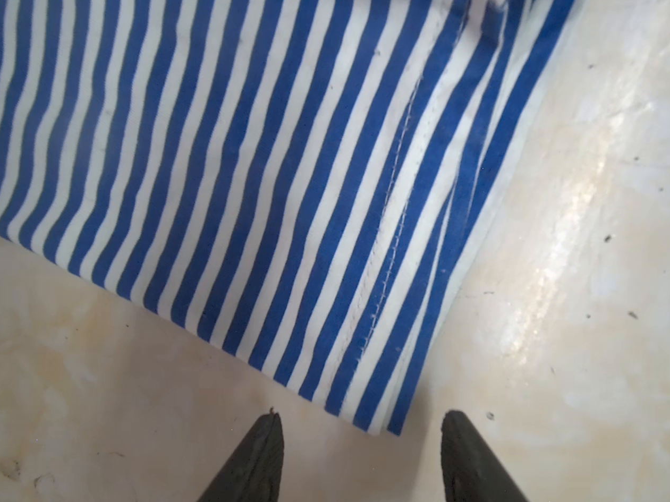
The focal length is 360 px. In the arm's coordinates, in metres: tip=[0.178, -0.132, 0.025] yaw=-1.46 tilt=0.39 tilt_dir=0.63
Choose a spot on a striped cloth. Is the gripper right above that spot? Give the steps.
Striped cloth: at (233, 116)
Going straight down, the gripper lands at: (366, 400)
Offset right in the image ≈ -0.040 m
Offset up in the image ≈ 0.083 m
Image right, in the arm's axes = (cos(yaw), sin(yaw)) = (cos(-1.46), sin(-1.46)) = (0.111, -0.994)
Image up, in the arm's axes = (-sin(yaw), cos(yaw)) = (0.994, 0.111)
Move = offset right × image right + offset up × image up = -0.040 × (0.111, -0.994) + 0.083 × (0.994, 0.111) = (0.078, 0.049) m
New position = tip + move = (0.178, -0.132) + (0.078, 0.049) = (0.256, -0.083) m
Length of the move = √(0.078² + 0.049²) = 0.092 m
Lined up (within 0.02 m)? 0.092 ≥ 0.02, so no
